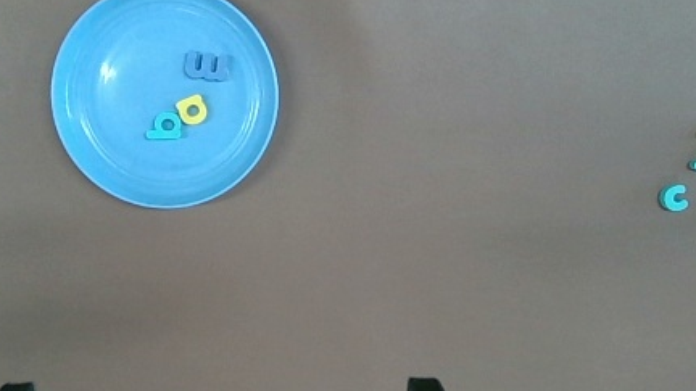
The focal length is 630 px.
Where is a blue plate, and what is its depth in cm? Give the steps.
Pixel: (121, 73)
Edge pixels: (52, 95), (277, 95)
Apparent size = 277 - 52 = 225 px
Real size ≈ 19.7 cm
Distance = focal length × real size / apparent size = 630 × 19.7 / 225 = 55.2 cm
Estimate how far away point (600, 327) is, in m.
0.602
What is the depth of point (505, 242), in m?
0.590
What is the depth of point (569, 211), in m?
0.588
